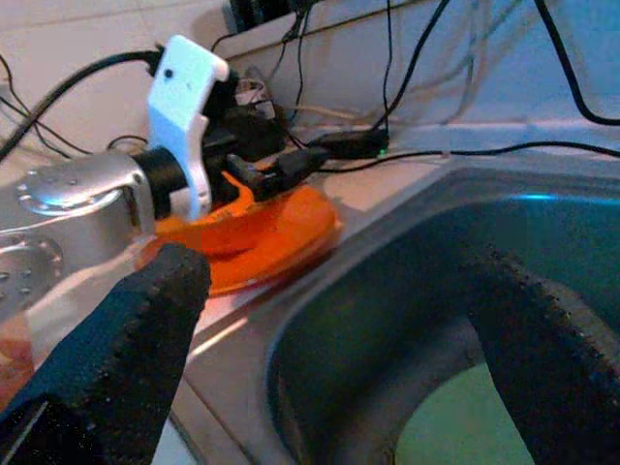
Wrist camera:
In camera coordinates, the surface at (132,345) has a depth of 6.4 cm.
Of the surface at (143,386) and the surface at (455,363), the camera is closer to the surface at (143,386).
The surface at (553,243) lies at a distance from the surface at (455,363) of about 15.8 cm.
Going straight from the surface at (102,18) to the surface at (292,251) covers 69.5 cm.
The surface at (292,251) is at a depth of 38.0 cm.
